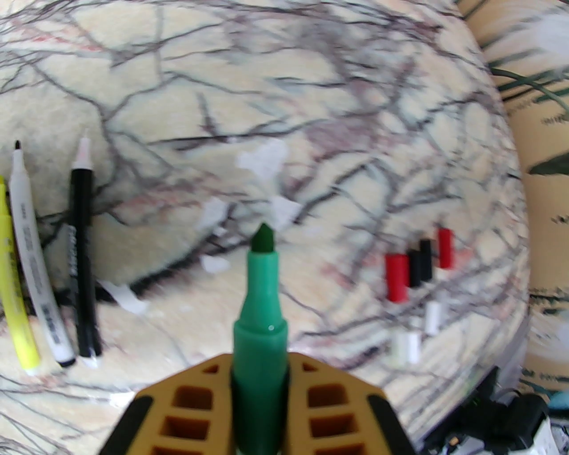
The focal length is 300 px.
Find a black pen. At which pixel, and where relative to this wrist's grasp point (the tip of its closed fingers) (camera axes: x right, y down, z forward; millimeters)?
(82,266), offset (-89, -20, 43)

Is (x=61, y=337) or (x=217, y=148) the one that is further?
(x=217, y=148)

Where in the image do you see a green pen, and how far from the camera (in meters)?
(260, 306), 0.067 meters

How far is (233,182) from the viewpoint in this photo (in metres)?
0.181

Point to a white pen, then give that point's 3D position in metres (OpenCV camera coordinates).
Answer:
[38, 275], at (-0.121, 0.031, 0.124)

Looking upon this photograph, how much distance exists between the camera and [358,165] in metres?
0.216

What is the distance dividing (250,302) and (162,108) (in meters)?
0.147

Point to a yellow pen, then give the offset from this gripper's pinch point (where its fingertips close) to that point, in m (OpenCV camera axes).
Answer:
[13,284], offset (-0.136, -0.008, 0.027)

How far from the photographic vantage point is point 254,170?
0.187 m

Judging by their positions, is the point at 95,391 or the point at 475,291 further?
the point at 475,291

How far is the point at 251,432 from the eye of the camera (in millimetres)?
66

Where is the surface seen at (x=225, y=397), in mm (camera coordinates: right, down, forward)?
(-9, 44, 63)

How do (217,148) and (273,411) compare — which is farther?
(217,148)

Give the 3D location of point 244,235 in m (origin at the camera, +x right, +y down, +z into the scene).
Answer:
(-0.009, 0.010, 0.181)

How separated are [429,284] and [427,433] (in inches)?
8.26

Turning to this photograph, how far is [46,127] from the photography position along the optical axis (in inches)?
5.56

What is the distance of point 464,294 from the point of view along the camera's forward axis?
0.262m

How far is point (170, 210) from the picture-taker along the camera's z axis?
167 mm

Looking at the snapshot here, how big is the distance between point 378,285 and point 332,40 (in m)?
0.213

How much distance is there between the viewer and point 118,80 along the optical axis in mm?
159

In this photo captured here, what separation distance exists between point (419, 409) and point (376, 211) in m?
0.230
